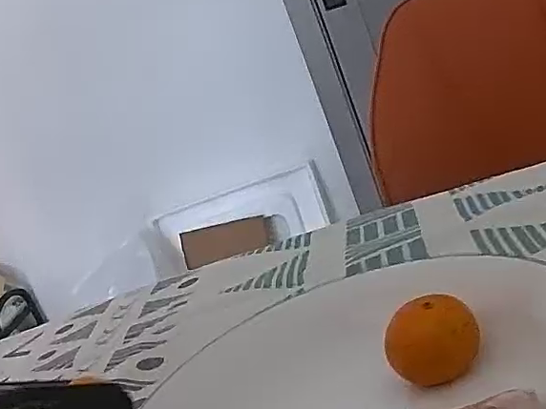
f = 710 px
Q1. For someone being photographed and looking back at this camera, is the orange located at <432, 337> on their right or left?
a. right
b. left
A1. b.

Q2. With sorted(objs, key=lambda o: o.x), would the orange located at <432, 337> appear after or before a detection at the image's centre column?
a. before
b. after
A2. b.

